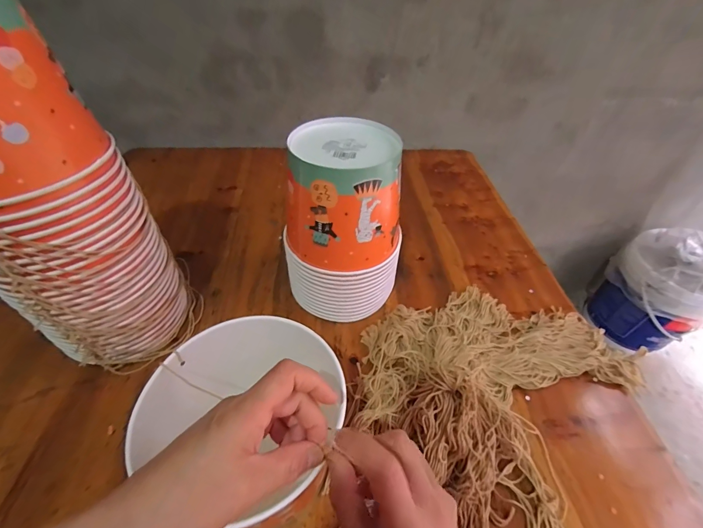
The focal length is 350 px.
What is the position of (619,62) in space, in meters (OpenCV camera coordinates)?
(0.642, -0.483, 0.831)

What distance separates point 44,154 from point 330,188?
248 millimetres

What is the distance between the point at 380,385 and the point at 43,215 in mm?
371

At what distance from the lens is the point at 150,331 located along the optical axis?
0.441 meters

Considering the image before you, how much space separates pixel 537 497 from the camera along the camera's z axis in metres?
0.343

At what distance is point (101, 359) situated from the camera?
424 mm

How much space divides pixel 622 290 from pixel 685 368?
38.7 cm

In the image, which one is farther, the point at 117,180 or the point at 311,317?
the point at 311,317

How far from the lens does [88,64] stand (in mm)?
730

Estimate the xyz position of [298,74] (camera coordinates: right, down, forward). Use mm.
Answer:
(-119, -426, 778)

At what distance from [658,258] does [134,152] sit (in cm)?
143.3

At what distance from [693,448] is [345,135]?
1.368 metres

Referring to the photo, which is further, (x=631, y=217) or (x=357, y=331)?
(x=631, y=217)

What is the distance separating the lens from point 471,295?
1.721 ft

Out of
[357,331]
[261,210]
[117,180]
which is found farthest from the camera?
[261,210]

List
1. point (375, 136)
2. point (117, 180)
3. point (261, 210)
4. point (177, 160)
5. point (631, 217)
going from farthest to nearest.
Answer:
point (631, 217)
point (177, 160)
point (261, 210)
point (375, 136)
point (117, 180)

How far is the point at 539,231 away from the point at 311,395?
3.907 feet

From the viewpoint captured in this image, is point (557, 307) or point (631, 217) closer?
point (557, 307)

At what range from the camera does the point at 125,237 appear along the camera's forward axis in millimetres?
371

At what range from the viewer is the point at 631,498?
35.0 centimetres

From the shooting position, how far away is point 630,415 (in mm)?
406

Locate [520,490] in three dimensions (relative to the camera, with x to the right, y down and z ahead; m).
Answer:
(0.168, 0.225, 0.347)

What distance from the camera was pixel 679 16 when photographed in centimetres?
76.1
